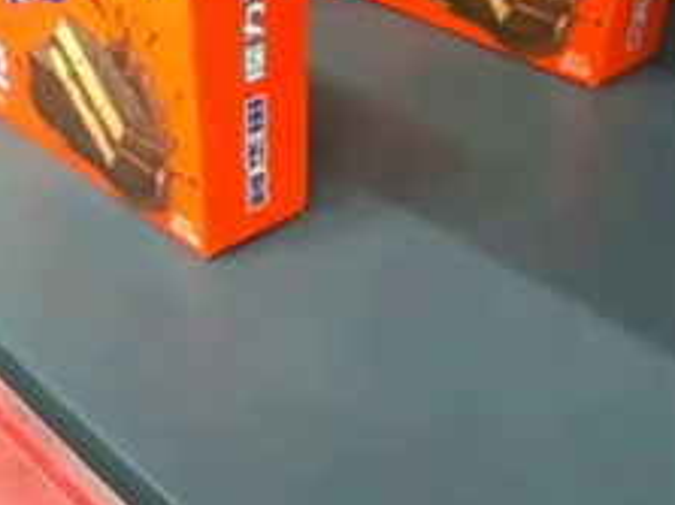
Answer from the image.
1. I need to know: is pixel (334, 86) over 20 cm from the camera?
yes
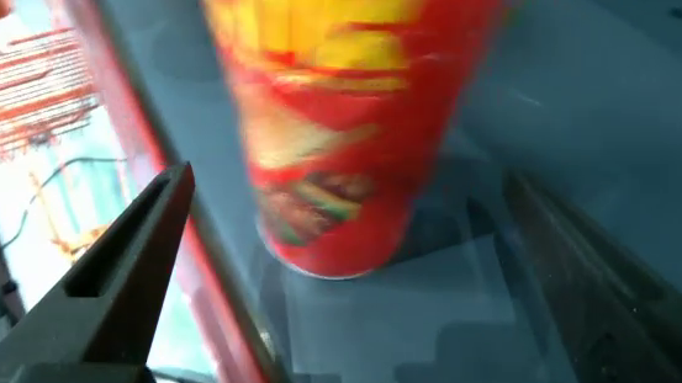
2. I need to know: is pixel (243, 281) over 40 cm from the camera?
no
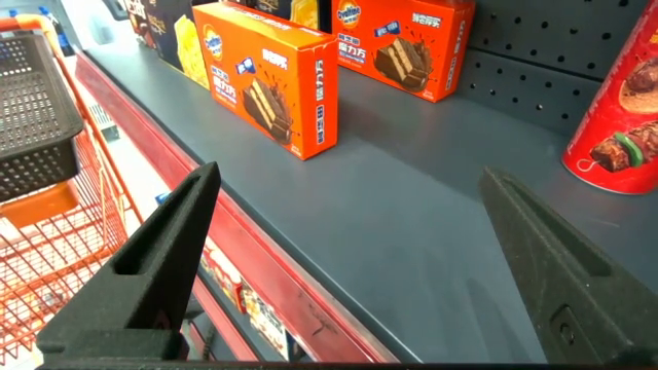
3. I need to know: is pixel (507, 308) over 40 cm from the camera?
no
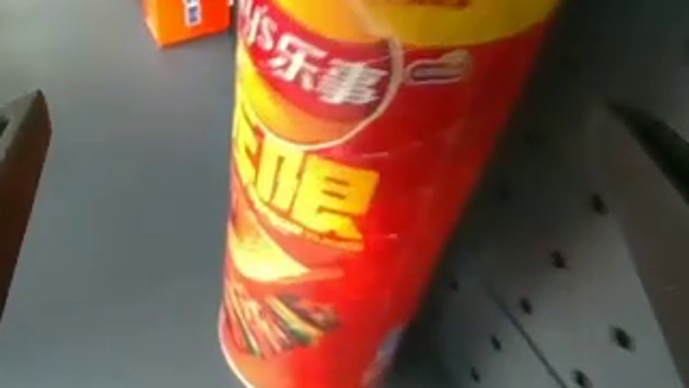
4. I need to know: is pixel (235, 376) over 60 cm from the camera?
no
